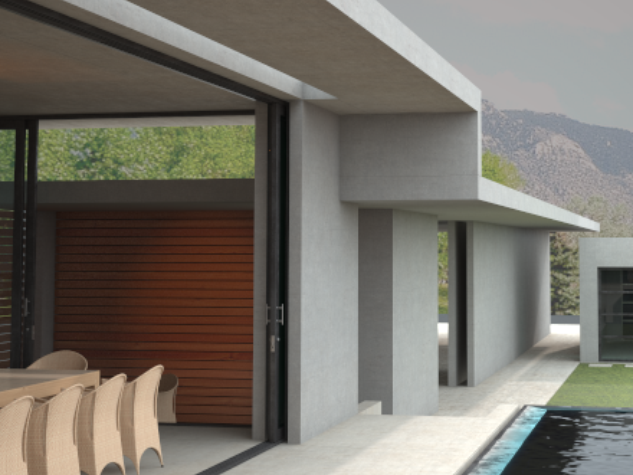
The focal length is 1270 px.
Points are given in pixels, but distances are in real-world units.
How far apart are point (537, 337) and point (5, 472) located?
88.5 feet

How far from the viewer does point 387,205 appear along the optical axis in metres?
15.0

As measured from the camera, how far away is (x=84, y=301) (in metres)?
17.7

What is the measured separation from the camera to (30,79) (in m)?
10.9

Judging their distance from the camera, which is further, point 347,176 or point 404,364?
point 404,364

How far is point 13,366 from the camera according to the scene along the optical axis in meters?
13.8

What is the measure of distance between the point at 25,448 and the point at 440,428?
555 cm

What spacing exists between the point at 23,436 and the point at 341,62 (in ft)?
11.7

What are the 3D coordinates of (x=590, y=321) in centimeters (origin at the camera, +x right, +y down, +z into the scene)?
(613, 188, 2827)

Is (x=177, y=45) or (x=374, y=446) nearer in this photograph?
(x=177, y=45)

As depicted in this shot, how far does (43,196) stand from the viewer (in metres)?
14.5

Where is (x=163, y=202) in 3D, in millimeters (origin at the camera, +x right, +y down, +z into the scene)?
(-1685, -398, 14192)

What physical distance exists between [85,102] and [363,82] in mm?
3165

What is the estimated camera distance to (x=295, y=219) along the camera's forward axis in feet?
40.1

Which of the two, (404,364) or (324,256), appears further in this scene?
(404,364)

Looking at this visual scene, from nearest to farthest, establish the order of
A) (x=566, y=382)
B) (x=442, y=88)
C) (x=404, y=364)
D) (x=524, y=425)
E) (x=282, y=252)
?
(x=442, y=88)
(x=282, y=252)
(x=524, y=425)
(x=404, y=364)
(x=566, y=382)

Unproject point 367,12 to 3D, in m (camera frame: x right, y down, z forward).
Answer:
(0.34, -1.48, 8.30)

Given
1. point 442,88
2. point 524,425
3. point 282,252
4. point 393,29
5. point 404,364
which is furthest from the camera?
point 404,364

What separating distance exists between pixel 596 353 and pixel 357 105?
17025 mm

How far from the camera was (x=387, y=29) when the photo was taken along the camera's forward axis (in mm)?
8904

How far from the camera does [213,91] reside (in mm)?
11636

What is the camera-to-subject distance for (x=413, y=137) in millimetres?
13364

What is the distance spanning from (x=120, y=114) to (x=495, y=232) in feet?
45.1
